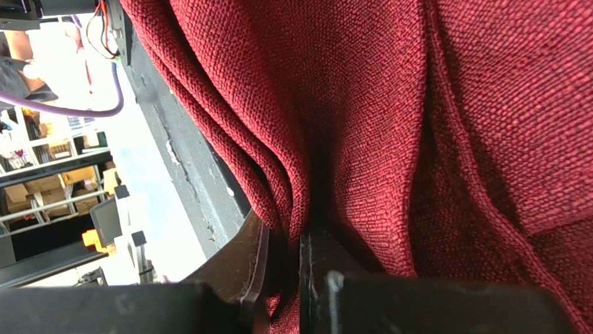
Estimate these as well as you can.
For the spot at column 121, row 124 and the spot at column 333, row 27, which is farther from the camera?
spot at column 121, row 124
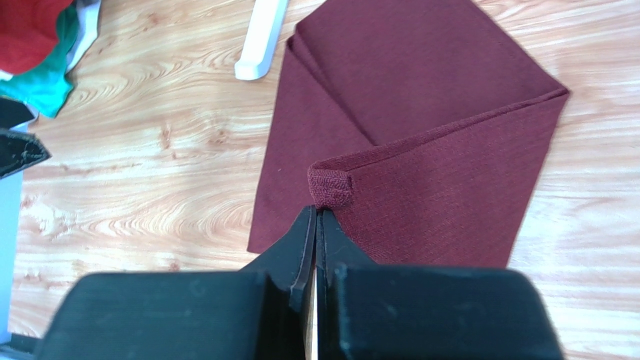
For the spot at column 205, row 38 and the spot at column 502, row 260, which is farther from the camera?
spot at column 205, row 38
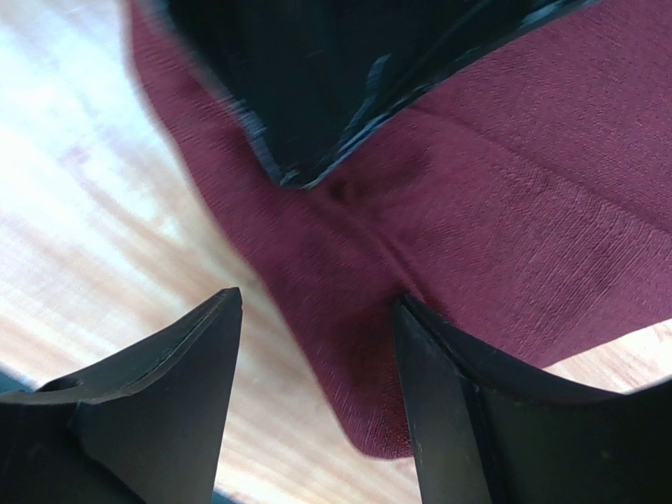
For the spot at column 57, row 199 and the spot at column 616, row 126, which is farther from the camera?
spot at column 616, row 126
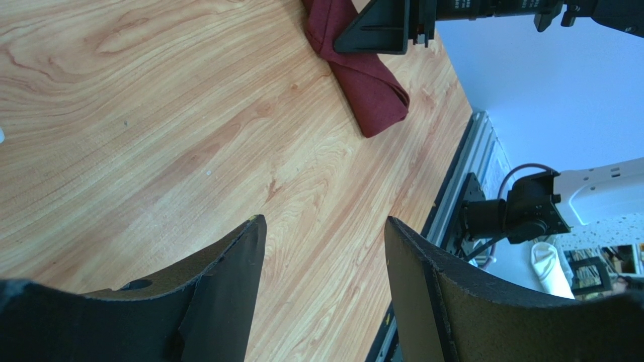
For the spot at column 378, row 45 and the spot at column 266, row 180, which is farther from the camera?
spot at column 378, row 45
